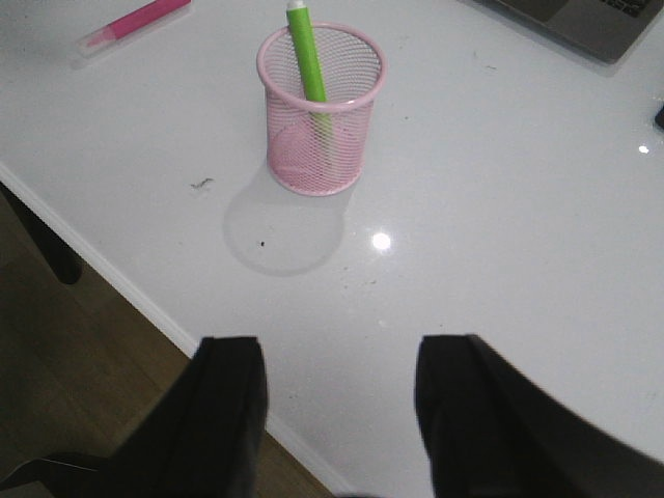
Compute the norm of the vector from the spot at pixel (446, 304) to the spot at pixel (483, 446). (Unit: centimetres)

The distance is about 29.7 cm.

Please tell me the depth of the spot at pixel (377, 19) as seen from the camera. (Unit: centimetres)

54.4 cm, roughly.

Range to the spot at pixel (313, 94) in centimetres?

Around 37.5 cm.

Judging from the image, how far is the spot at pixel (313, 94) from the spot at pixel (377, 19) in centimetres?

It comes to 22.0 cm.

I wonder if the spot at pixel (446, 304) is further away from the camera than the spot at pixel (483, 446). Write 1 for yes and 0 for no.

1

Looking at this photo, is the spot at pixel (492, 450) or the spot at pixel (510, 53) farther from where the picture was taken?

The spot at pixel (510, 53), I'd say.

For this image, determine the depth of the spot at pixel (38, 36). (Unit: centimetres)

I'd estimate 48.8 cm.

